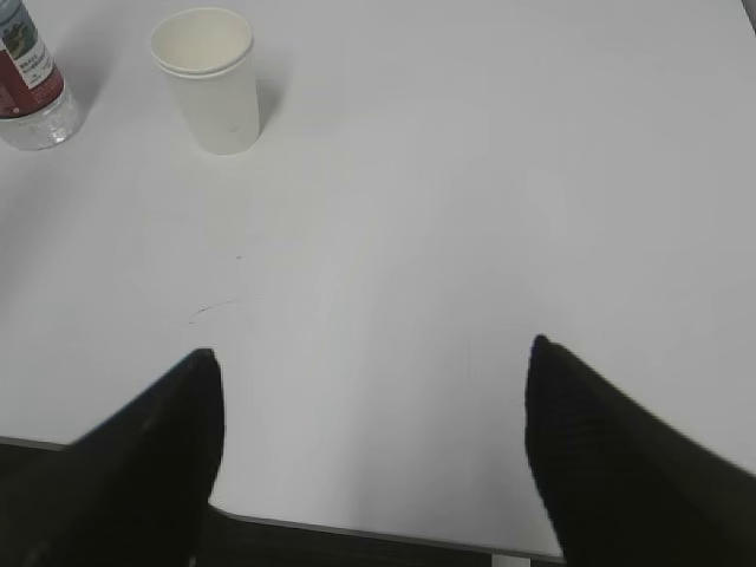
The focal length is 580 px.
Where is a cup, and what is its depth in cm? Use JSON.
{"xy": [209, 79], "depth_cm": 40.0}
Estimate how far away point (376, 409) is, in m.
0.347
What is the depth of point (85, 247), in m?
0.411
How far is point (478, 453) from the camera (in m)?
0.333
